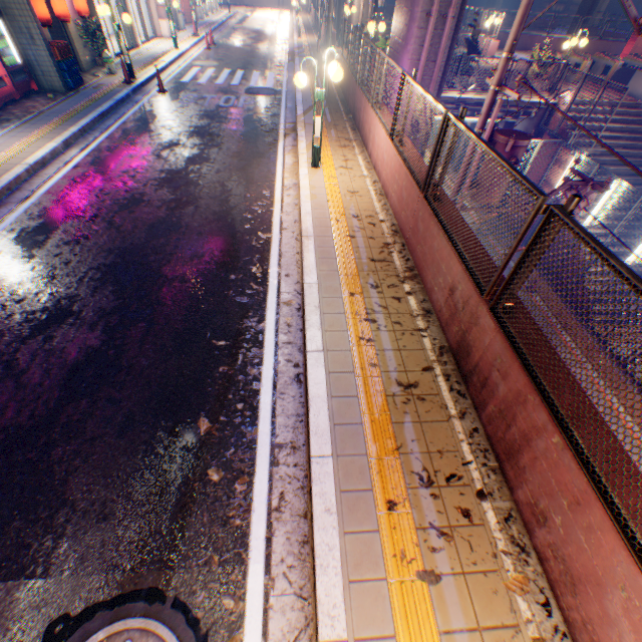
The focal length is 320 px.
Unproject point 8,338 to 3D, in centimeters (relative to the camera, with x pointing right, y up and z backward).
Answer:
(-427, -24, -438)

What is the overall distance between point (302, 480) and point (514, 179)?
3.68 metres

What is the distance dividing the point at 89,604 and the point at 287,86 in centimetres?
1796

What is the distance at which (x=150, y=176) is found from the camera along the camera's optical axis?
792cm

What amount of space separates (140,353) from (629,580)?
5.12 meters

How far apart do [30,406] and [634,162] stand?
22590 mm

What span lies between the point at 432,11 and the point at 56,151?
11.4 metres

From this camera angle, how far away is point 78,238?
6.02 meters

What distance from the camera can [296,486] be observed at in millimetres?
3332

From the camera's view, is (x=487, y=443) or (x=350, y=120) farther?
(x=350, y=120)

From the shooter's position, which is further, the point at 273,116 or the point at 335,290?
the point at 273,116

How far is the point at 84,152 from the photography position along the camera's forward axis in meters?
8.60

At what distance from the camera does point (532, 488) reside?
2.89m

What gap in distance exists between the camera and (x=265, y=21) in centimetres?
3291

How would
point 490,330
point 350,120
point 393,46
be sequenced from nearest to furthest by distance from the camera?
point 490,330, point 350,120, point 393,46

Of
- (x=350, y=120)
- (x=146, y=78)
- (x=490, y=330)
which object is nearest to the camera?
(x=490, y=330)

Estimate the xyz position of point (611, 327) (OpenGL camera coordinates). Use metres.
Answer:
(12.37, -0.28, -13.67)

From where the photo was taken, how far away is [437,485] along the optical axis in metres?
3.24

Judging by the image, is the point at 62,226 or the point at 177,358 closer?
the point at 177,358

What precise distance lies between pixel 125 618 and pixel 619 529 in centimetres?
370

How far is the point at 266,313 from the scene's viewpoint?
5000mm

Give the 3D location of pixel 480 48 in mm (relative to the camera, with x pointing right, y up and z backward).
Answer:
(11067, 18838, -22203)

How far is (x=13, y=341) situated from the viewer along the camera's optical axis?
4.35 m
